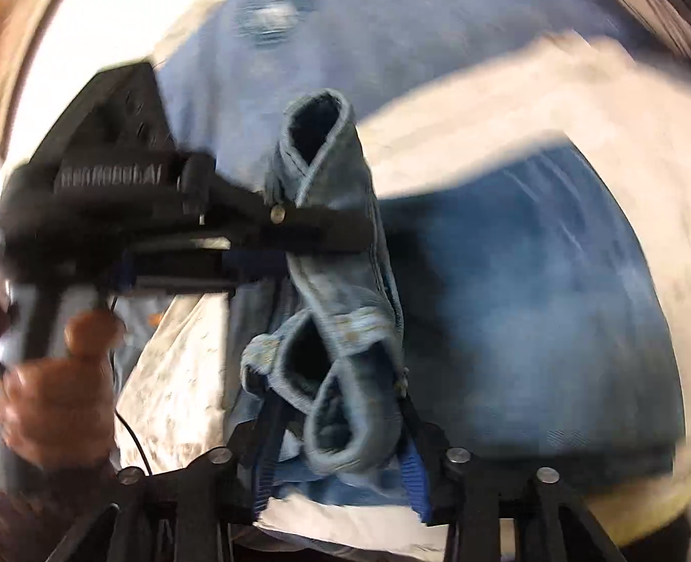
Q1. For this photo, is pixel (471, 300) or pixel (214, 284) closer to the camera?
A1. Closer: pixel (214, 284)

Q2. Estimate the distance between the camera and pixel (370, 140). [millimetres]
A2. 442 mm or so.

Q3. Given pixel (396, 219) and pixel (454, 288), return the one closer to the camera.
A3. That's pixel (454, 288).

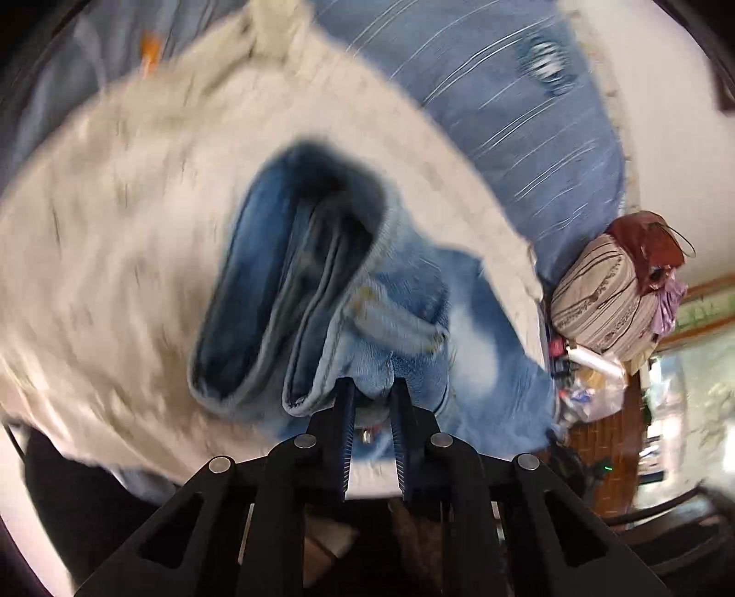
Q4. For this photo, is pixel (458, 446) or pixel (261, 312) closer to the camera?
A4. Closer: pixel (458, 446)

Q5. Estimate the distance between the camera and pixel (316, 473). [millimetres]
A5. 66 mm or so.

Q6. Given pixel (388, 140) and pixel (459, 480), return the one closer to the camera.
A6. That's pixel (459, 480).

